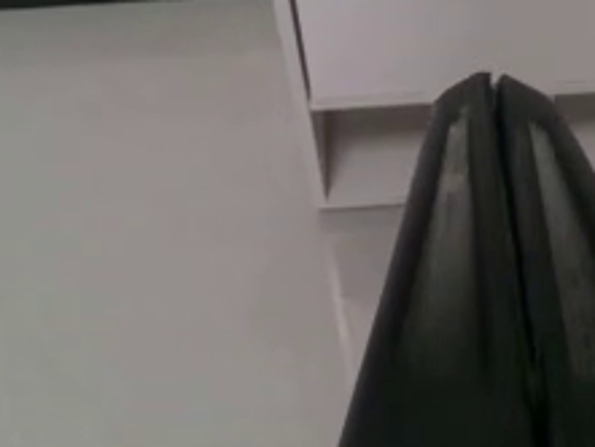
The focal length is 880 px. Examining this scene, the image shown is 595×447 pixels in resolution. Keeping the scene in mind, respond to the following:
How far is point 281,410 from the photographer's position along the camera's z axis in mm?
560

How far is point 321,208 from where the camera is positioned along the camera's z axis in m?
0.626

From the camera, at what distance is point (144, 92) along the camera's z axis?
0.693 m

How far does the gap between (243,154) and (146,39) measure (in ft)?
0.463

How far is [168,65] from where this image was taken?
70.4cm

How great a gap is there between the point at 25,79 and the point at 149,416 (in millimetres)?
296

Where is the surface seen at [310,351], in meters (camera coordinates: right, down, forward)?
(0.009, 0.081, 0.577)

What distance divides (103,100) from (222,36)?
0.342 feet

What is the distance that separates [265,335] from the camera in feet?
1.923

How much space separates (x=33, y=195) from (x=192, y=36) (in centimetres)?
17.4

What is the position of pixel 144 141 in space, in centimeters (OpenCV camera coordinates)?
(-11.2, -6.2, 67.1)

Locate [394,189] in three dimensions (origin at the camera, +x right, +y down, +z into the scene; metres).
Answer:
(0.067, -0.024, 0.616)

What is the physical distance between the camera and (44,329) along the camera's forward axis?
0.604 metres

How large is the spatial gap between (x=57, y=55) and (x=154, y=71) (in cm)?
8.0

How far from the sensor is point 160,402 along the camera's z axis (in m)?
0.571

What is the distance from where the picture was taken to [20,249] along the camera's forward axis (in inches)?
25.08

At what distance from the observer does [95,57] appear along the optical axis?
2.342ft

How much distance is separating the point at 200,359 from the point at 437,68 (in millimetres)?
239
